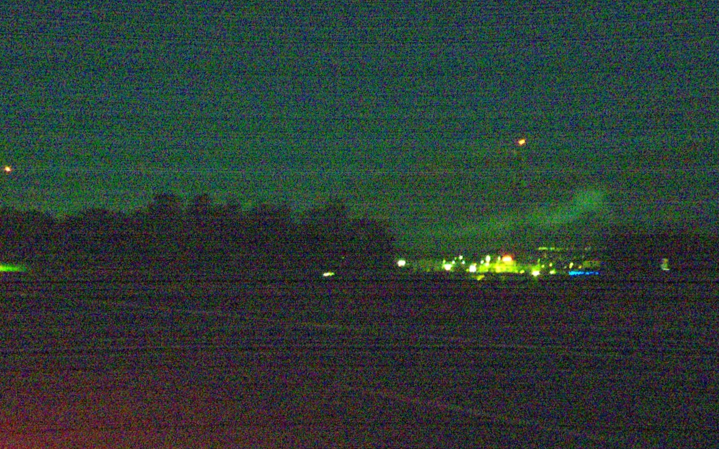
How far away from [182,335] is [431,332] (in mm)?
5307

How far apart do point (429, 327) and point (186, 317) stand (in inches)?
295

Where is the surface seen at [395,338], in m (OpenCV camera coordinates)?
(0.69, 2.16, 10.95)

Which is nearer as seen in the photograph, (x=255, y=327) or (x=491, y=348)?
(x=491, y=348)

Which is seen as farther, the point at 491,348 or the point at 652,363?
the point at 491,348

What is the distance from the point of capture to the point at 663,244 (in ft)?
121

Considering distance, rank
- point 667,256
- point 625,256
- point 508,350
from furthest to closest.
point 667,256 > point 625,256 > point 508,350

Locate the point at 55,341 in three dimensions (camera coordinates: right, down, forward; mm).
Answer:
(-6083, 2277, 11419)

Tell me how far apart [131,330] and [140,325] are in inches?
43.7

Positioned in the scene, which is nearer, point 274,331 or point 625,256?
point 274,331

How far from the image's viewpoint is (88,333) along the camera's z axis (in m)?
12.6

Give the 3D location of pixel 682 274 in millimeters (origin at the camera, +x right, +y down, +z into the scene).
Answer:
(18456, 2778, 32053)

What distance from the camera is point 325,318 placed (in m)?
14.7

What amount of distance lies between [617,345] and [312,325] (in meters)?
6.99

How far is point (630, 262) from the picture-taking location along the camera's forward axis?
34287 millimetres

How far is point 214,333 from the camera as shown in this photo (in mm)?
12255

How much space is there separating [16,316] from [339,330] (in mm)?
11017

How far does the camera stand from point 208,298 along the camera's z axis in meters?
18.6

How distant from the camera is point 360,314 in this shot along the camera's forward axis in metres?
14.0

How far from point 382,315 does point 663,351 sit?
626 centimetres

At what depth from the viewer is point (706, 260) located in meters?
31.6

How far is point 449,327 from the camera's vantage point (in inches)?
476

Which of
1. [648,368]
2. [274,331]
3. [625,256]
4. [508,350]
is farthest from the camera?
[625,256]
